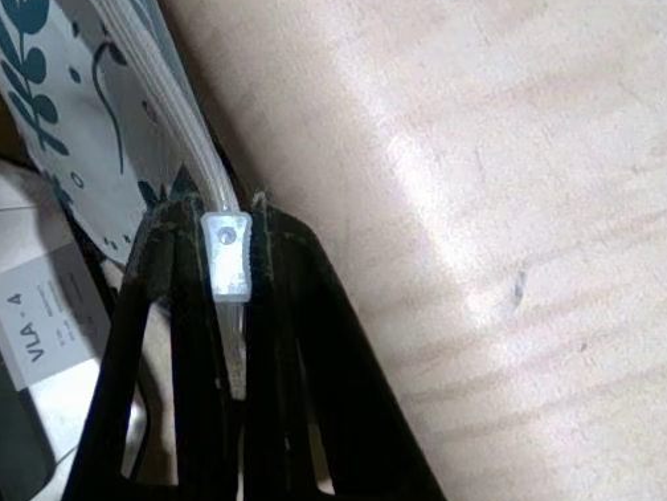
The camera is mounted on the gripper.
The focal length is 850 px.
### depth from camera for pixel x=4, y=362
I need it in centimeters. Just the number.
70.6

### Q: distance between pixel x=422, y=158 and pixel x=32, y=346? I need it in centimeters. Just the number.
55.2

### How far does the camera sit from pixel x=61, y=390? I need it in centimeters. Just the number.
71.2

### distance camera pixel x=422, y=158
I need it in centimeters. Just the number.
25.2

